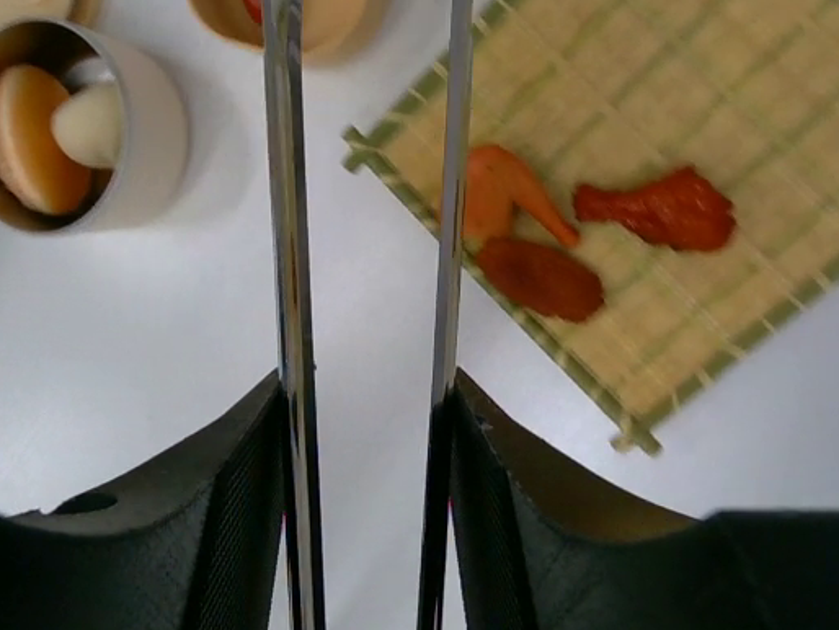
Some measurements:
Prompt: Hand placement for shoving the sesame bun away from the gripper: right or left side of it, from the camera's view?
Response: right

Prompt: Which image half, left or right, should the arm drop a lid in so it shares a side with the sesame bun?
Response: left

